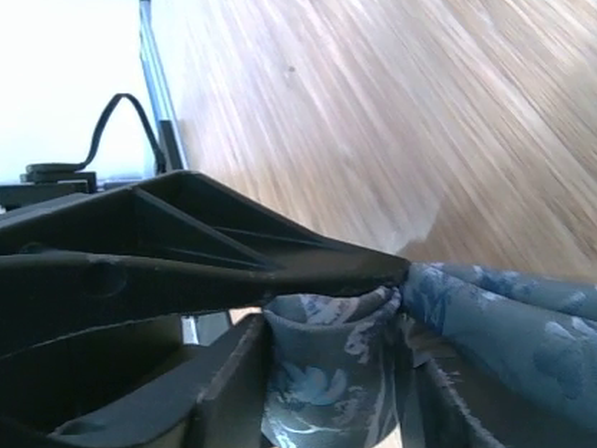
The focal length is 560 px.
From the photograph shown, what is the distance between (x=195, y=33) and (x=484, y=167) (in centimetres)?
34.1

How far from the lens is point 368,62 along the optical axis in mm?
176

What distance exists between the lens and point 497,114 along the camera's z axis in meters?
0.121

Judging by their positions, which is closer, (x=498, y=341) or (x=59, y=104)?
(x=498, y=341)

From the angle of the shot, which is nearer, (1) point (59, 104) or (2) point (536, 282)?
(2) point (536, 282)

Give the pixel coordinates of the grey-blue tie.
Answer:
(327, 391)

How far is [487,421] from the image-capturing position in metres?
0.076

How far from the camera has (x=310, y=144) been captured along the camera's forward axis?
0.746ft

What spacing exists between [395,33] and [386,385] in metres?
0.096

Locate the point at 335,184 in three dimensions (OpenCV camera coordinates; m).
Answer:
(0.014, -0.014, 0.207)

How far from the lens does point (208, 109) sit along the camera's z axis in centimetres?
40.5

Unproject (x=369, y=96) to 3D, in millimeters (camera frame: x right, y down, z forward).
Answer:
(22, -39, 176)

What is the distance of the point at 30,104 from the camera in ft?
2.440

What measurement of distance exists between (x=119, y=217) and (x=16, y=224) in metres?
0.030

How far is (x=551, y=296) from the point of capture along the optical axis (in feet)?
0.339

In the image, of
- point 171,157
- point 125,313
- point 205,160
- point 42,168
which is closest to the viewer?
point 125,313

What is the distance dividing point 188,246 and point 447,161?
7.2 centimetres

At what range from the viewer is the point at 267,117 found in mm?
278
